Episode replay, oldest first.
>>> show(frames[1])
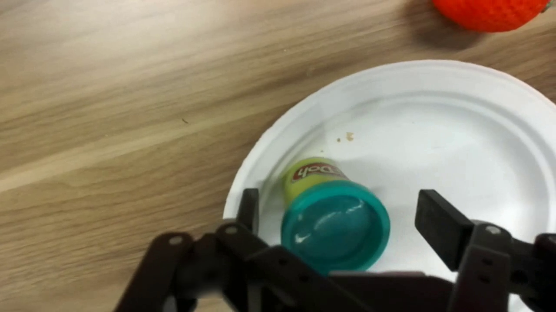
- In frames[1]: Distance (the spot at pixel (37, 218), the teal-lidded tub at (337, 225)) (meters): 0.187
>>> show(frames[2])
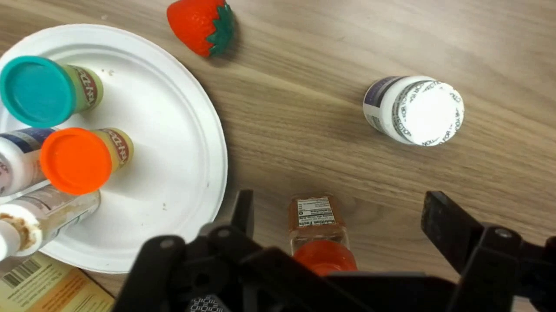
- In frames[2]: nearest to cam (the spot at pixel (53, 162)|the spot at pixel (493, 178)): spot at pixel (53, 162)
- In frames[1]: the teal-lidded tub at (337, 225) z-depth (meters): 0.149
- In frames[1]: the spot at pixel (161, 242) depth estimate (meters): 0.105
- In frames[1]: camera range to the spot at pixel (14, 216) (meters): 0.200
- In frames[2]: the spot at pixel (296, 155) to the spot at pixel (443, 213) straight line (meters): 0.160
